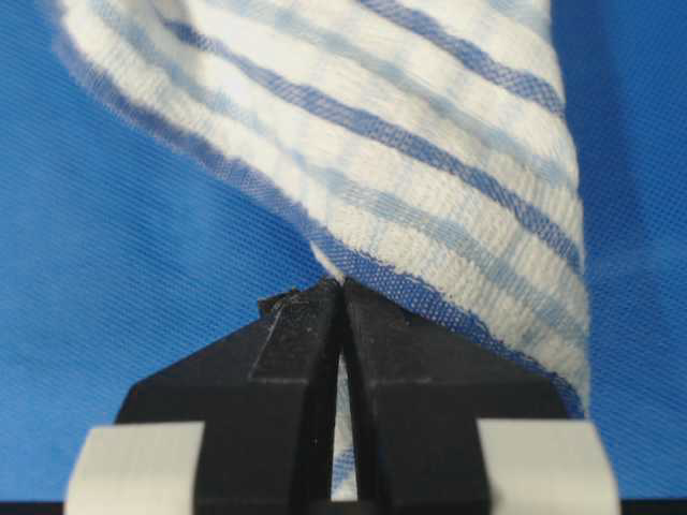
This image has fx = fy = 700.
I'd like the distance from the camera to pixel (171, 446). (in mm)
71 millimeters
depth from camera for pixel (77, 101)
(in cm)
17.4 centimeters
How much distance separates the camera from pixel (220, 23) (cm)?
16.5 centimeters
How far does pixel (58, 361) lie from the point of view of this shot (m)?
0.174 meters
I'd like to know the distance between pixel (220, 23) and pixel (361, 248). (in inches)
2.5 inches
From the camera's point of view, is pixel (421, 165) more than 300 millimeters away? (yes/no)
no
